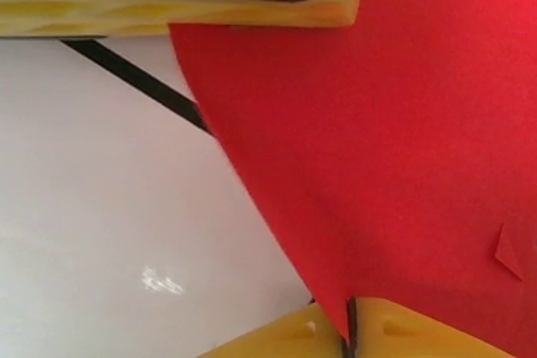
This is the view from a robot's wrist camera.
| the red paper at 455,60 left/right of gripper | right |
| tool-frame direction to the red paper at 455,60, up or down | up |
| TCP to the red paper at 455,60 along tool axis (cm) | 5.0 |
